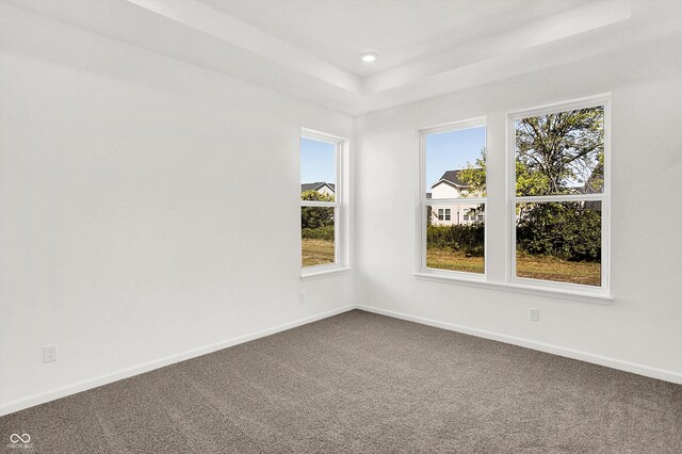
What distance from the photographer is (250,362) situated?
3252mm

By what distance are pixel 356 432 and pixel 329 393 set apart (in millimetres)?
512

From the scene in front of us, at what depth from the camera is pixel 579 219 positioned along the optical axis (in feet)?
11.2

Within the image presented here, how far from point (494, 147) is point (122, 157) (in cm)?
330

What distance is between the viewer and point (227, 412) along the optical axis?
2.42 m

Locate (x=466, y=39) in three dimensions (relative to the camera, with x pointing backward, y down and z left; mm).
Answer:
(-3322, -1603, -1074)

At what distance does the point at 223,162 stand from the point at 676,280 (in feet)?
12.4

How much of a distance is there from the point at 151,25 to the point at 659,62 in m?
3.71

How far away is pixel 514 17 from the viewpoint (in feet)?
9.67

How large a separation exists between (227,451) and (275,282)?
6.94ft

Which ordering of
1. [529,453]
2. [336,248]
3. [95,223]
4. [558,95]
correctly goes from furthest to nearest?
1. [336,248]
2. [558,95]
3. [95,223]
4. [529,453]

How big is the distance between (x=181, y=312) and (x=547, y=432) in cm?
281

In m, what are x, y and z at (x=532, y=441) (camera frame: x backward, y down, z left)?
(-2.12, 1.18, -1.05)

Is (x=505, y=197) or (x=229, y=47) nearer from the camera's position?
(x=229, y=47)

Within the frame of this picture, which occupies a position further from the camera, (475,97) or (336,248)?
(336,248)

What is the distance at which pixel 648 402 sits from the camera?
256 cm

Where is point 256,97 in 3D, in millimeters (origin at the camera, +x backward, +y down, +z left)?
(-3828, -1279, 837)

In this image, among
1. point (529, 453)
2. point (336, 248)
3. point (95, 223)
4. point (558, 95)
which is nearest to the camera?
point (529, 453)

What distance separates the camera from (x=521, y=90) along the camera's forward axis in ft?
11.8

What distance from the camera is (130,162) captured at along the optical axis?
9.78 feet

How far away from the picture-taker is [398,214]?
15.1ft

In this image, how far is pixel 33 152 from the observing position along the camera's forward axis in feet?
8.32

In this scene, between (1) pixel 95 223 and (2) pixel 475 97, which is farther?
(2) pixel 475 97
